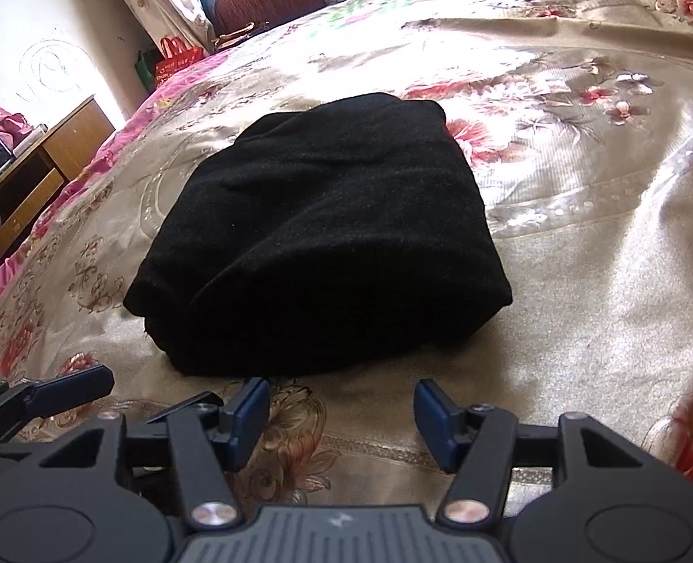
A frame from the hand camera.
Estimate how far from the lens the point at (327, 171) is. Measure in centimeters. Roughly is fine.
28 centimeters
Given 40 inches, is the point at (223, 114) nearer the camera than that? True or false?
True
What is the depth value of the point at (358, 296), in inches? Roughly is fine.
8 inches
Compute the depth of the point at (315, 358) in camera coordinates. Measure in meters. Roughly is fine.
0.21 meters
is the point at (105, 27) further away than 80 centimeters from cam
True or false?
True
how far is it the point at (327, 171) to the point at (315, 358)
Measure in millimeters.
131 millimeters
